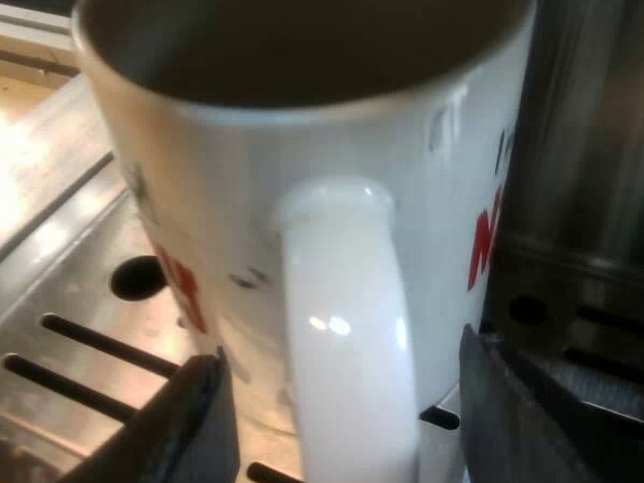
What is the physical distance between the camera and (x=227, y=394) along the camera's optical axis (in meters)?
0.12

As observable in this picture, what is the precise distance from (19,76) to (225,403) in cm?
34.1

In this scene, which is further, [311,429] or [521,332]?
[521,332]

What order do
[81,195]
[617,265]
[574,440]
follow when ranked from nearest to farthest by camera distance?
1. [574,440]
2. [617,265]
3. [81,195]

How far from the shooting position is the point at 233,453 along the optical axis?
128 mm

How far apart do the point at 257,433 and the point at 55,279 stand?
90 millimetres

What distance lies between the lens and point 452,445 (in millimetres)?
166

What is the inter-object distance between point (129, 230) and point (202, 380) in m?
0.13

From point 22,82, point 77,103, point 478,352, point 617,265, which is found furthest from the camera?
point 22,82

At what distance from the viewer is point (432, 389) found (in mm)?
171

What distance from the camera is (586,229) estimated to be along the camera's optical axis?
202 millimetres

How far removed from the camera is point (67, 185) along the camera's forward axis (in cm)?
25.5

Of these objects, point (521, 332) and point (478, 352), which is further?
point (521, 332)

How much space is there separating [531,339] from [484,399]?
3.07 inches

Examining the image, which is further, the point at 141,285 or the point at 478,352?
the point at 141,285

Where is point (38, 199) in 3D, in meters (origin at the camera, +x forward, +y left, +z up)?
(0.251, 0.105, 0.016)

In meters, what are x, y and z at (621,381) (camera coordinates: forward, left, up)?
(0.177, -0.081, -0.038)

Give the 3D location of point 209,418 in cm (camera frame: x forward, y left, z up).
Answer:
(10.8, 1.8, -2.9)

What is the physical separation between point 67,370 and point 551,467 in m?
0.15

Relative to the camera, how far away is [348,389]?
0.09 meters

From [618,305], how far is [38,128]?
0.23 metres

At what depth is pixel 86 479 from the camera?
0.273 ft

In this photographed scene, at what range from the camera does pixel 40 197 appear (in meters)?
0.25
